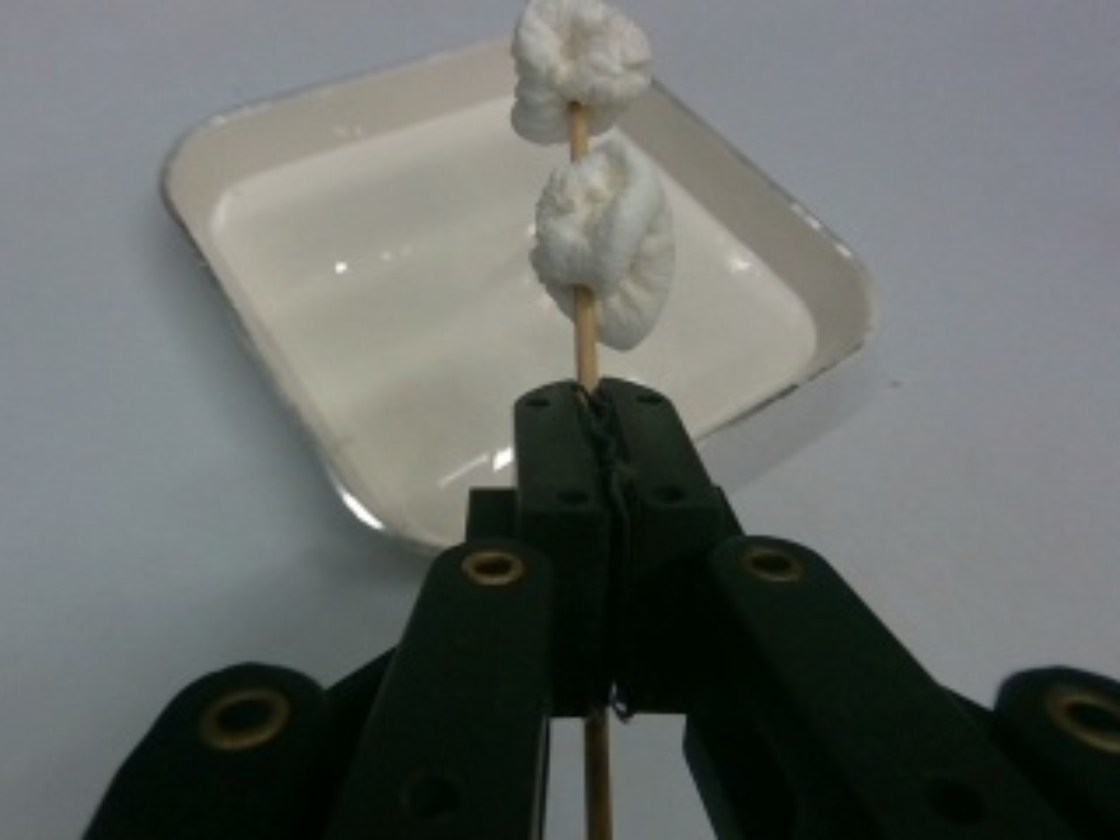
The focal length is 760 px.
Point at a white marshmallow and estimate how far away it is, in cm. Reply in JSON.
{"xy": [579, 47], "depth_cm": 10.0}
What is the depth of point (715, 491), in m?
0.086
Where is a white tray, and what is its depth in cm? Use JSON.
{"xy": [351, 190], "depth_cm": 22.3}
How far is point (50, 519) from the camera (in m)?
0.161
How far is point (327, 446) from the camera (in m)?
0.160
